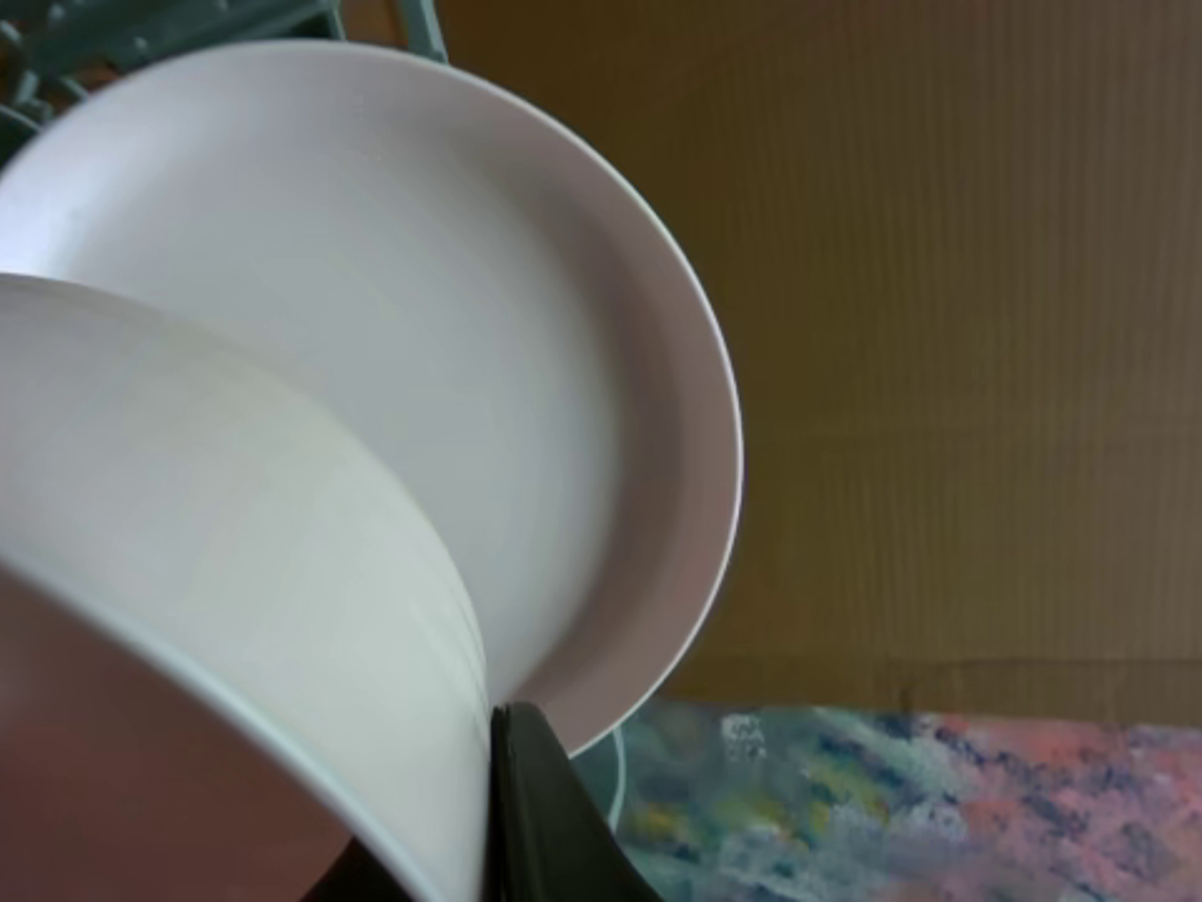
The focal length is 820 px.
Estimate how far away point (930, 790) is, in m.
0.581
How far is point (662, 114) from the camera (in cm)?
44.0
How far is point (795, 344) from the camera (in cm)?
46.7
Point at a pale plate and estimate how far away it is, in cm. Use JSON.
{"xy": [314, 191], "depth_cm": 17.4}
